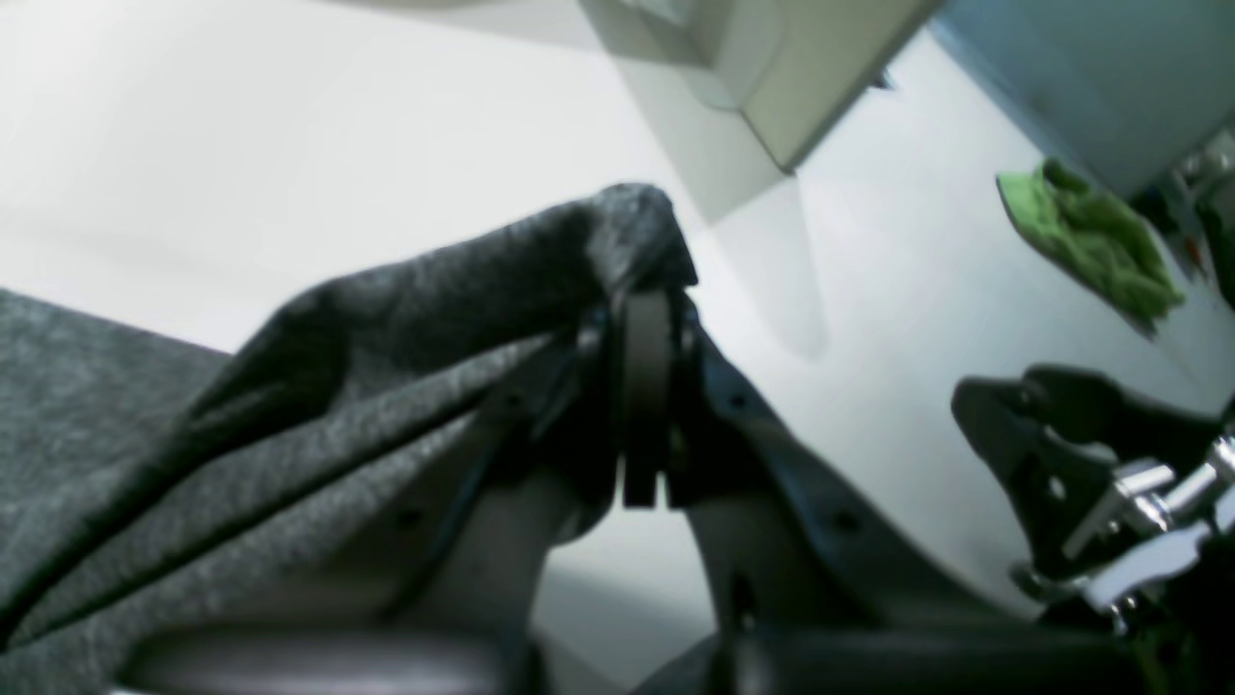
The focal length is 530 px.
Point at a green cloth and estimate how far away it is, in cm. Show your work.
Pixel: (1090, 240)
Endpoints: (1010, 173), (1178, 302)
Span in the image = sqrt((1178 - 1010)^2 + (302 - 173)^2) = 212 px
Physical span ≈ 27.7 cm
Depth = focal length * physical span / span in the image = 530 * 27.7 / 212 = 69.2 cm
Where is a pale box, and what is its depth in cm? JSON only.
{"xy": [772, 68], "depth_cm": 54.2}
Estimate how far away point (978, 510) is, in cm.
40.1
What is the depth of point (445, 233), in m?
0.349
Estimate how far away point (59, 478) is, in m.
0.209
